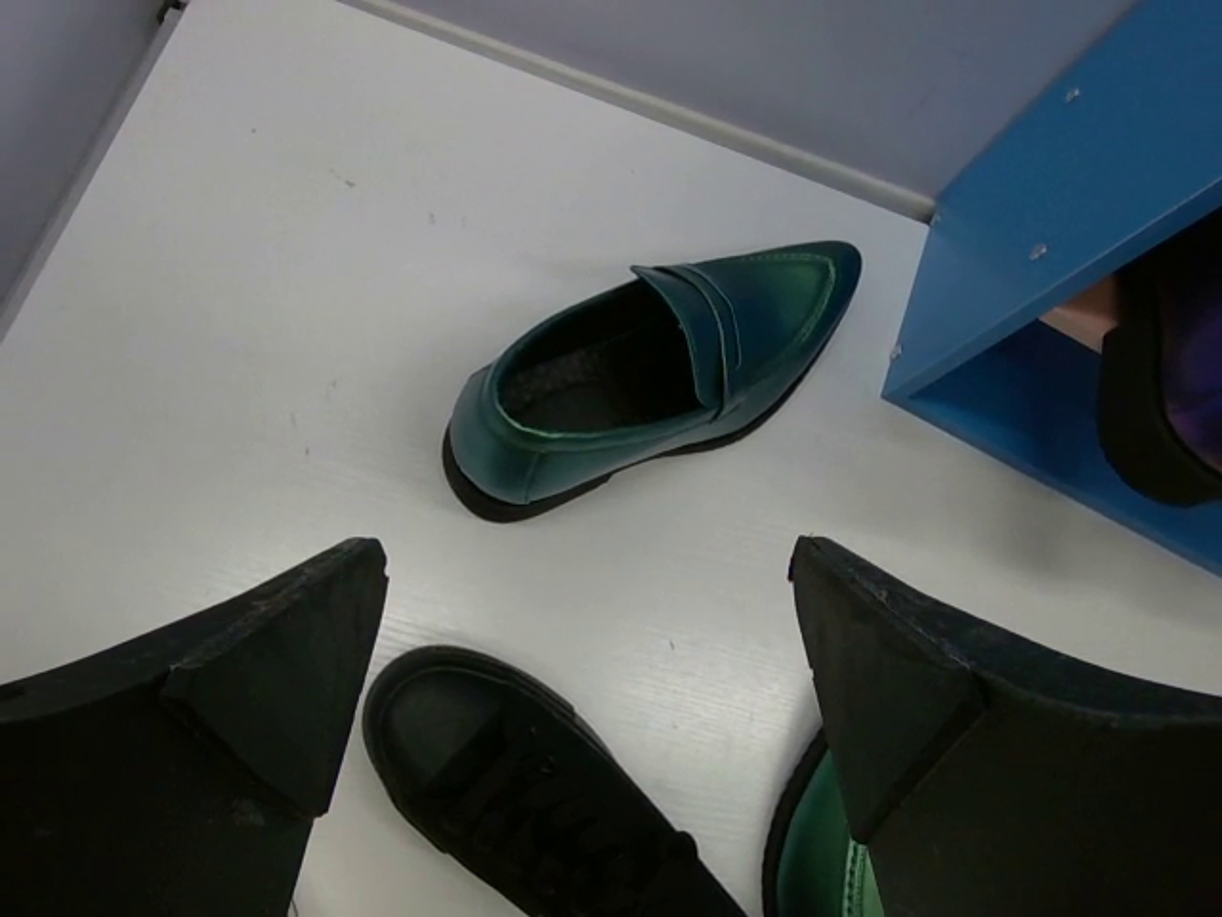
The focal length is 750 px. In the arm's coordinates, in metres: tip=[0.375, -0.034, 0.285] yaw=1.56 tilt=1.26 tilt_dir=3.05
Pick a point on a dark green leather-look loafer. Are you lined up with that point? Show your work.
Dark green leather-look loafer: pixel (676, 362)
Where the gripper would land, going straight down: (480, 666)
Error right in the picture ≈ 0.093 m
Error up in the picture ≈ 0.160 m
Picture right, in the arm's axes = (cos(yaw), sin(yaw)) = (cos(1.56), sin(1.56)) = (0.011, 1.000)
Picture up, in the arm's axes = (-sin(yaw), cos(yaw)) = (-1.000, 0.011)
Move = error right × picture right + error up × picture up = 0.093 × (0.011, 1.000) + 0.160 × (-1.000, 0.011) = (-0.159, 0.095) m
Target = tip + move = (0.375, -0.034) + (-0.159, 0.095) = (0.216, 0.061) m
Distance to move = √((-0.159)² + 0.095²) = 0.185 m
Lined up (within 0.02 m)? 0.185 ≥ 0.02, so no
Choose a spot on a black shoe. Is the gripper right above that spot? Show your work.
Black shoe: pixel (485, 759)
Where the gripper would land, going straight down: (480, 666)
Error right in the picture ≈ 0.003 m
Error up in the picture ≈ -0.042 m
Picture right, in the arm's axes = (cos(yaw), sin(yaw)) = (cos(1.56), sin(1.56)) = (0.011, 1.000)
Picture up, in the arm's axes = (-sin(yaw), cos(yaw)) = (-1.000, 0.011)
Move = error right × picture right + error up × picture up = 0.003 × (0.011, 1.000) + (-0.042) × (-1.000, 0.011) = (0.042, 0.003) m
Target = tip + move = (0.375, -0.034) + (0.042, 0.003) = (0.417, -0.031) m
Distance to move = √(0.042² + 0.003²) = 0.042 m
Lined up (within 0.02 m)? 0.042 ≥ 0.02, so no
